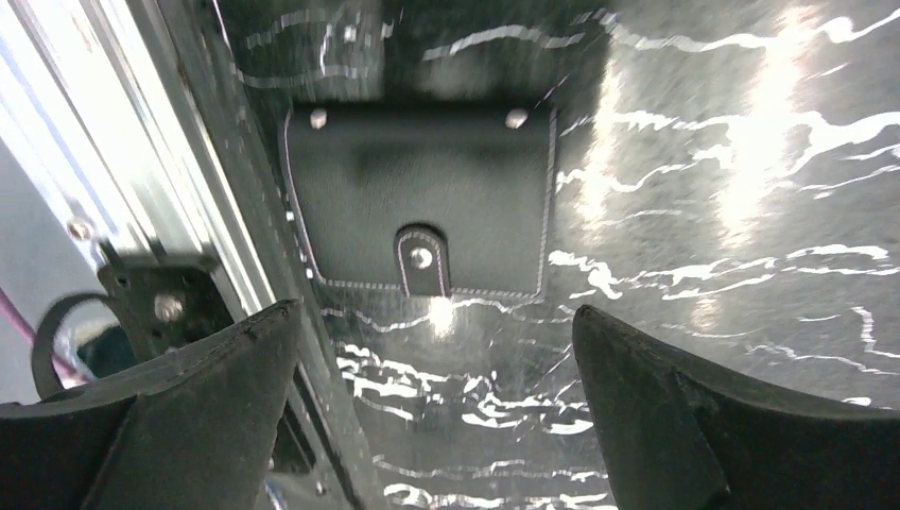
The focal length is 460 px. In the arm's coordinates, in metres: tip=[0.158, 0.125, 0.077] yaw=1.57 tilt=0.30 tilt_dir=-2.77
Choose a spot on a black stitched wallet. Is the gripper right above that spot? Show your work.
Black stitched wallet: at (420, 183)
Spot straight below the gripper: (452, 217)
Error right in the image ~ -0.014 m
Error up in the image ~ 0.015 m
Image right, in the arm's axes = (cos(yaw), sin(yaw)) = (cos(1.57), sin(1.57)) = (0.001, 1.000)
Image up, in the arm's axes = (-sin(yaw), cos(yaw)) = (-1.000, 0.001)
Move = error right * image right + error up * image up = -0.014 * (0.001, 1.000) + 0.015 * (-1.000, 0.001) = (-0.015, -0.014) m
Goal = tip + move = (0.158, 0.125) + (-0.015, -0.014) = (0.143, 0.111) m
Distance to move = sqrt((-0.015)**2 + (-0.014)**2) = 0.021 m
Lined up (within 0.02 m)? 0.021 >= 0.02, so no
